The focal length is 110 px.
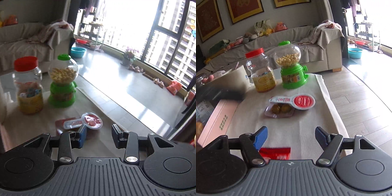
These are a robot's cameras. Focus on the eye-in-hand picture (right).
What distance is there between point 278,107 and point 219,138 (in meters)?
0.209

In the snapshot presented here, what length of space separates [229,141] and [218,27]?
8.771 feet

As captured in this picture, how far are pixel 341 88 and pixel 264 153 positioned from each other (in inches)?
47.25

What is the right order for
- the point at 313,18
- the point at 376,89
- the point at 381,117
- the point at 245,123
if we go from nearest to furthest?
the point at 245,123, the point at 381,117, the point at 376,89, the point at 313,18

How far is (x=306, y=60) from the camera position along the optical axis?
1.407 m

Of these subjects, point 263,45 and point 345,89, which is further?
point 263,45

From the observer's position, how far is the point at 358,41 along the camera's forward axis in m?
2.712

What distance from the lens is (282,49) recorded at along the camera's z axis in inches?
12.53

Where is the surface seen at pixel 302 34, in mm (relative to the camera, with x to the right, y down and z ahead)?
(154, -1108, 1744)

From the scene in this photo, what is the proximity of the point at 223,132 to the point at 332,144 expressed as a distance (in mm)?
283

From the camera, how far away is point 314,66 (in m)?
1.483

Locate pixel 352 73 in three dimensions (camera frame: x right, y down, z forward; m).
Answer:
(0.855, -0.372, 1.467)

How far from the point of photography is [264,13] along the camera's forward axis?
162.6cm

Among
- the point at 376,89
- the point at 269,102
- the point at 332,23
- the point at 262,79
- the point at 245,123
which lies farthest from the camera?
the point at 332,23

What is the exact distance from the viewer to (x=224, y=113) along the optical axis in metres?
0.269

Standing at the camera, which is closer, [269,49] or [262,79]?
[262,79]

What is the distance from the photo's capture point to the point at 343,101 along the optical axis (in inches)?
40.19

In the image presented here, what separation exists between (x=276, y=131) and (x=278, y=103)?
0.268 ft

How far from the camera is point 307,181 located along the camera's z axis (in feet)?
0.133

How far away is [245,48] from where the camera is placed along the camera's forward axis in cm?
179.1

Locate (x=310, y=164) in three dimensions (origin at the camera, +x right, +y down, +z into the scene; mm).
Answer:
(9, 35, 51)

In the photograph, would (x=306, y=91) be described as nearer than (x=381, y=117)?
Yes

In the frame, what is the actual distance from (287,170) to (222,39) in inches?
103.86
